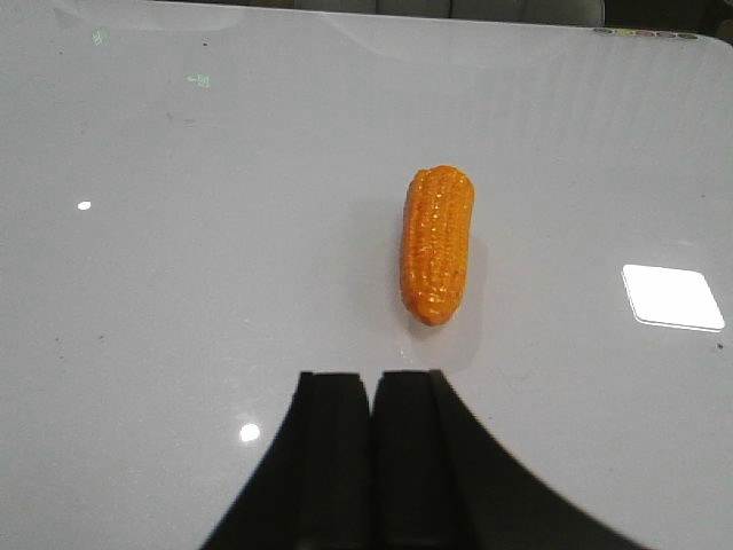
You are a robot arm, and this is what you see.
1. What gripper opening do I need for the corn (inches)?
1.6 inches
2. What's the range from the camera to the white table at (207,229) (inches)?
15.4 inches
